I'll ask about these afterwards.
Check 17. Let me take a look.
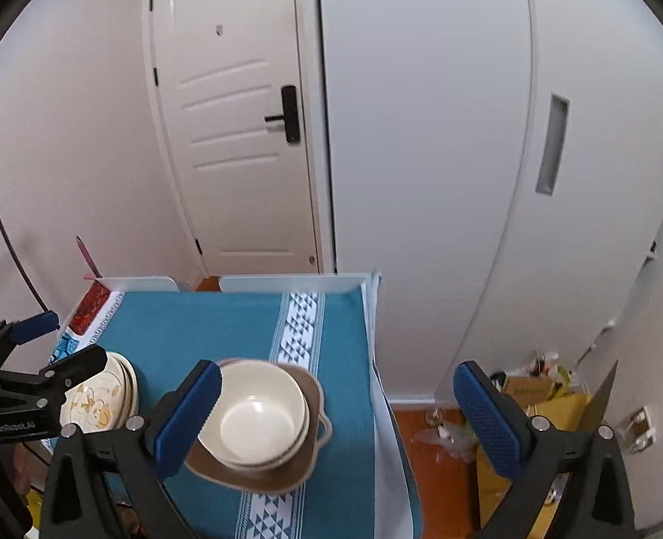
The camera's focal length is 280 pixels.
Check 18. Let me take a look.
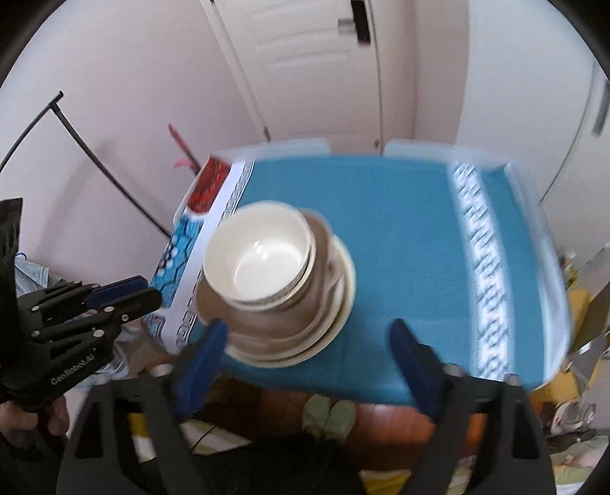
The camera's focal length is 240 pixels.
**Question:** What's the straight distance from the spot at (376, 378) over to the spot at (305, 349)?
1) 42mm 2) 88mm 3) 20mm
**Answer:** 2

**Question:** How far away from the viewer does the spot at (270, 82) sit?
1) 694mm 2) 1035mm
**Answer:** 2

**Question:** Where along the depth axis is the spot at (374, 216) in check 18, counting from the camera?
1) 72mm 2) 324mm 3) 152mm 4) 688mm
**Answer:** 2

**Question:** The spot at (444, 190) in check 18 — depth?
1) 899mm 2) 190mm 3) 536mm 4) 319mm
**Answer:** 4

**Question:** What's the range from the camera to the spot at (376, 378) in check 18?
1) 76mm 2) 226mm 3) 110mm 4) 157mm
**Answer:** 2

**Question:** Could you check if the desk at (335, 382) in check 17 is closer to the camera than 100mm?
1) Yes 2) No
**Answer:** 2

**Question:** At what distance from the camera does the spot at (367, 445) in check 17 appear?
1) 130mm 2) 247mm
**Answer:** 2

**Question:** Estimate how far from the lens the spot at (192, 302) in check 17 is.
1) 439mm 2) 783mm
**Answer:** 1

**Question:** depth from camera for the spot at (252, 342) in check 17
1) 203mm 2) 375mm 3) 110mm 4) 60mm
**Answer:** 2

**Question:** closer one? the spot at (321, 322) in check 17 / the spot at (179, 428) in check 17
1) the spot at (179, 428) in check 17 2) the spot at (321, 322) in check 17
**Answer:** 1

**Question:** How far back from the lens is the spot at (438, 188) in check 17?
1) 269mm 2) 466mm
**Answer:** 2

